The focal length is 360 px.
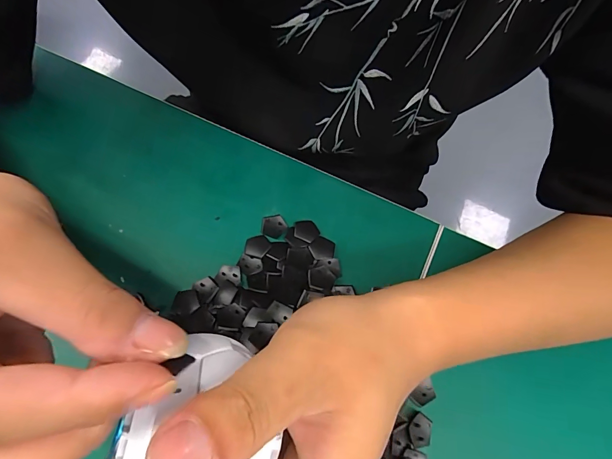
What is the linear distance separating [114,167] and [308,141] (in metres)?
0.160

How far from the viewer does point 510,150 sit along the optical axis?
121.4 cm

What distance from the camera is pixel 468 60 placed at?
0.205m

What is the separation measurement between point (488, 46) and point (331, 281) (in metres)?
0.169

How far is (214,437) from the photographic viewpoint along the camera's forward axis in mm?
96

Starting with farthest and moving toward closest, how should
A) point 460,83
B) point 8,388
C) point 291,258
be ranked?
point 291,258, point 460,83, point 8,388

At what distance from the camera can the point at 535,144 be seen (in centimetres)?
115.5

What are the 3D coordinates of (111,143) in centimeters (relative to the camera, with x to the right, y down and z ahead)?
(-16.2, -7.2, 29.9)

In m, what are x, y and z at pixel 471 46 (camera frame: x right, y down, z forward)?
(0.092, -0.102, 0.200)

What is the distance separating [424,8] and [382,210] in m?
0.137

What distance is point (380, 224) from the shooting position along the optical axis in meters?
0.280

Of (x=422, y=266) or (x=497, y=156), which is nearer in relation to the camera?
(x=422, y=266)

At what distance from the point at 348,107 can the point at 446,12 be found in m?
0.093

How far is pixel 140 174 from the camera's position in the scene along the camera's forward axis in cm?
28.4

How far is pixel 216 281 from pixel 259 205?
0.225ft

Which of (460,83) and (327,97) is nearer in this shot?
(460,83)

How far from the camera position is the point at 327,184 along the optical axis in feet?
0.967

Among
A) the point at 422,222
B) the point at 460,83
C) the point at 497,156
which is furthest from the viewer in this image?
the point at 497,156

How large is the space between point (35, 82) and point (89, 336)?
1.048 feet

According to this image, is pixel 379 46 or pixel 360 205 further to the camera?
pixel 360 205

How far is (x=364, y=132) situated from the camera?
274 millimetres

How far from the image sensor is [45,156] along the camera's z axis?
28.5cm

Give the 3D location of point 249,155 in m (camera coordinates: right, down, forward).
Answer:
(-0.047, -0.062, 0.298)
